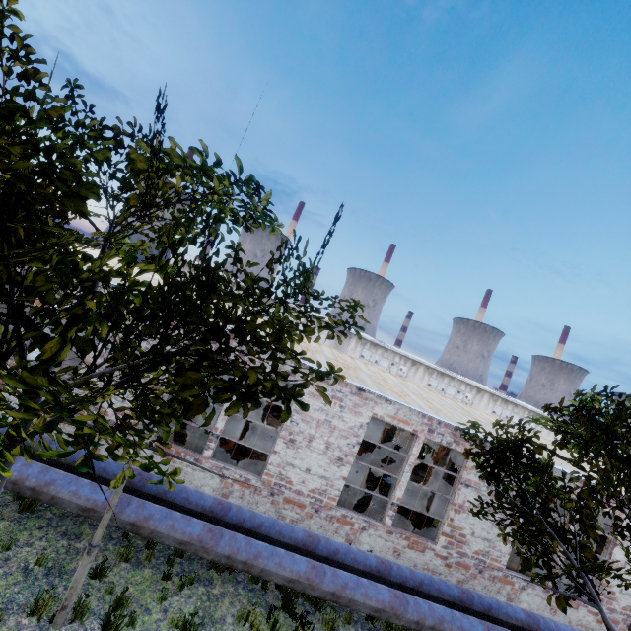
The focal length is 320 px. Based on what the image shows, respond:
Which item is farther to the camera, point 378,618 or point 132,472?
point 378,618

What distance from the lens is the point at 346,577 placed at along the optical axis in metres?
6.98

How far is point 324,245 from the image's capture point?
4.19m

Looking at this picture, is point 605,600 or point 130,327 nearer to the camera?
point 130,327

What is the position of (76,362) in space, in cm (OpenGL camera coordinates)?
(-1204, -236, -1589)

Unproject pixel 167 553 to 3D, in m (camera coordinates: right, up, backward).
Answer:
(-3.41, -5.47, -7.25)

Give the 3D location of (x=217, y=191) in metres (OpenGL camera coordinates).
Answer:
(-1.31, 1.65, -4.21)

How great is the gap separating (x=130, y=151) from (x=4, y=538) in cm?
761

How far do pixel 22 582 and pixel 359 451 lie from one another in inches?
658

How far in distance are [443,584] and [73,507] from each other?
8952 mm

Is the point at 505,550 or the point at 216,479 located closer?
the point at 216,479

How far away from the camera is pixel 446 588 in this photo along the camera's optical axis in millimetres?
8180

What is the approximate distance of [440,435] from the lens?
1057 centimetres

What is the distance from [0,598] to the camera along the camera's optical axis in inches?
201

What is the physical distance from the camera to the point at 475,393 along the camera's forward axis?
34312mm

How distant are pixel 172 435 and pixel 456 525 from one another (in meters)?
10.9

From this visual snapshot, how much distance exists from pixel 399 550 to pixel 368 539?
1135 mm

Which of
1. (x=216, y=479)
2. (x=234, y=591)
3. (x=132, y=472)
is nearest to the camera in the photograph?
(x=132, y=472)

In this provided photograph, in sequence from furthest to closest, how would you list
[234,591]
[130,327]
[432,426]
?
[432,426] → [234,591] → [130,327]

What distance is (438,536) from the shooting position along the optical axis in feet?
34.6

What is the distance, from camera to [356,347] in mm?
33031

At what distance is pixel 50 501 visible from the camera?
6.18 meters

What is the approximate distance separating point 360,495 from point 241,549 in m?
5.93
